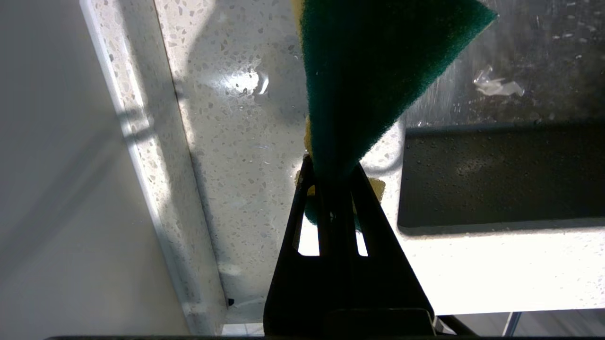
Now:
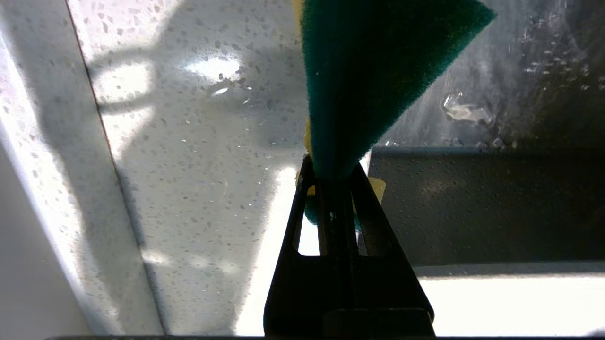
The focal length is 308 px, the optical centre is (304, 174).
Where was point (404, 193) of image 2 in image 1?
[440, 166]
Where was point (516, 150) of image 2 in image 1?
[554, 122]
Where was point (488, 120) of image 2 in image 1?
[521, 93]
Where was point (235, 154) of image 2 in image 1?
[286, 116]
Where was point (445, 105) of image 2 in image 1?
[475, 81]
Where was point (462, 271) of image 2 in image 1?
[505, 228]
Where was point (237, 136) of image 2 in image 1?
[288, 98]
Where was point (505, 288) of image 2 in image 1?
[551, 243]
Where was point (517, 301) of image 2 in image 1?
[566, 257]
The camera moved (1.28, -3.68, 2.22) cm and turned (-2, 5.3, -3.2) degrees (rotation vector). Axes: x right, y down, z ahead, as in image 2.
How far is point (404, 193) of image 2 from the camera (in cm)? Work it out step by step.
Same point in image 1: (440, 166)
Lens distortion: small
With the camera's turn undone = (440, 166) rotated by (2, -5.3, 3.2) degrees = (408, 162)
Shift in y = 162 - 193 = -31 px
Pixels from centre = 162 - 174 = -12 px
Depth = (focal length * move down - pixels from centre * move ahead) / shift = (308 * (-3.68) - (-12) * 2.22) / (-31) = (-1133.44 - (-26.64)) / (-31) = -1106.8 / (-31) = 35.7 cm
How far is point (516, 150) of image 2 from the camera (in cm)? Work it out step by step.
Same point in image 1: (554, 122)
Lens distortion: small
With the camera's turn undone = (554, 122) rotated by (2, -5.3, 3.2) degrees = (514, 127)
Shift in y = 127 - 150 = -23 px
Pixels from centre = 127 - 174 = -47 px
Depth = (focal length * move down - pixels from centre * move ahead) / shift = (308 * (-3.68) - (-47) * 2.22) / (-23) = (-1133.44 - (-104.34)) / (-23) = -1029.1 / (-23) = 44.7 cm
